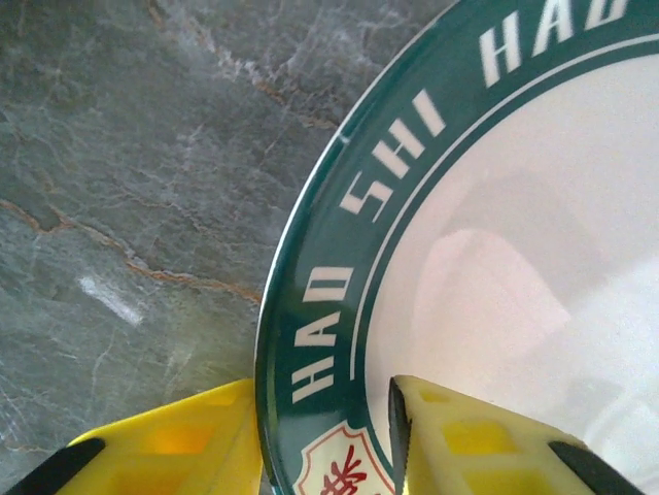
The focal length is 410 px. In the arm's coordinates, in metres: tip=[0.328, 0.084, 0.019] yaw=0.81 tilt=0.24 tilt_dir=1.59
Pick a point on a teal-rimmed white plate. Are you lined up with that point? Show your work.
Teal-rimmed white plate: at (484, 258)
Where the gripper would land: (328, 393)
Offset right in the picture ≈ 0.039 m
Offset up in the picture ≈ 0.029 m
Picture right, in the arm's axes = (cos(yaw), sin(yaw)) = (cos(0.81), sin(0.81)) = (0.689, 0.724)
Picture up, in the arm's axes = (-sin(yaw), cos(yaw)) = (-0.724, 0.689)
Move = offset right · picture right + offset up · picture up = 0.039 · (0.689, 0.724) + 0.029 · (-0.724, 0.689) = (0.006, 0.048) m
Target = tip + move = (0.328, 0.084) + (0.006, 0.048) = (0.334, 0.132) m
Distance to move = √(0.006² + 0.048²) = 0.048 m
Lined up (within 0.02 m)? 0.048 ≥ 0.02, so no
